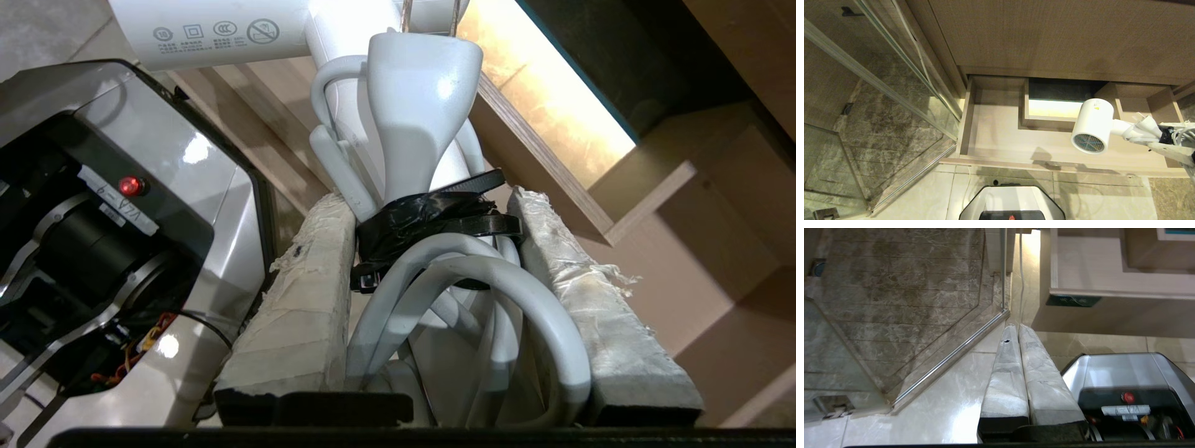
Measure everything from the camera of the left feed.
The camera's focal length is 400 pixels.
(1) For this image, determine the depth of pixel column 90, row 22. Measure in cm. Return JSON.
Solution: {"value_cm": 71.0}
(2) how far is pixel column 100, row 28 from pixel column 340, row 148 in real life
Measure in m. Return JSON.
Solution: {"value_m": 0.846}
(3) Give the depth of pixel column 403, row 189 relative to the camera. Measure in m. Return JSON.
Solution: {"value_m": 0.111}
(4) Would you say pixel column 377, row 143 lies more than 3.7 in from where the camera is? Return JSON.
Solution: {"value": true}
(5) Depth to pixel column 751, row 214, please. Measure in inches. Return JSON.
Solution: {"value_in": 16.3}
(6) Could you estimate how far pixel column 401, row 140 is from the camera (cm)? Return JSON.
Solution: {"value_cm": 10.9}
